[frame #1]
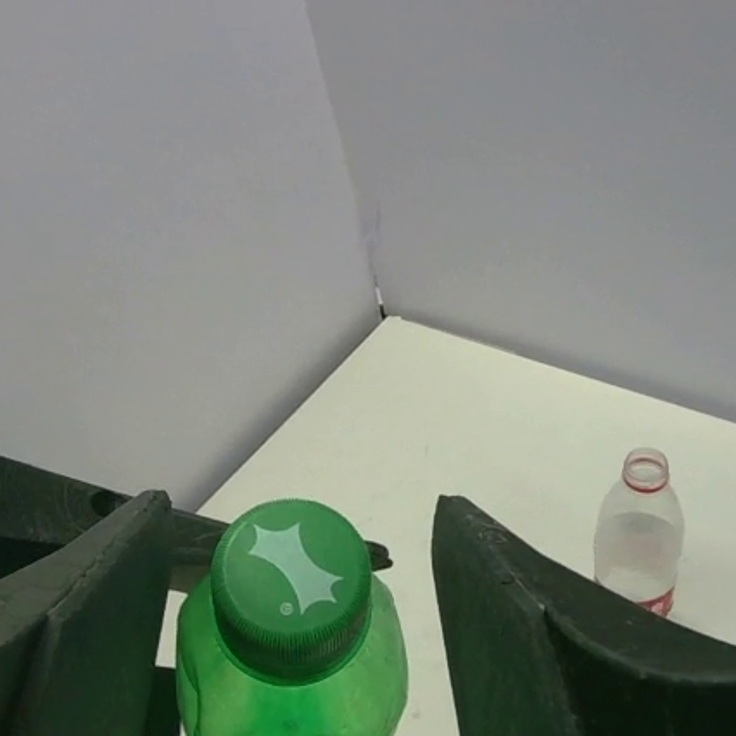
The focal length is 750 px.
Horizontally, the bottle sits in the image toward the right.
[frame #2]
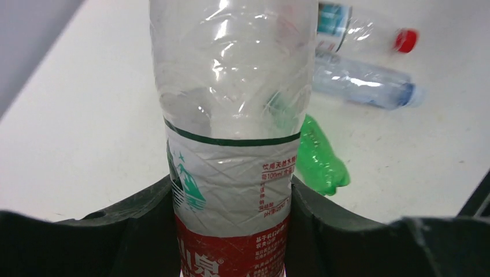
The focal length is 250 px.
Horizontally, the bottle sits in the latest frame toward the right.
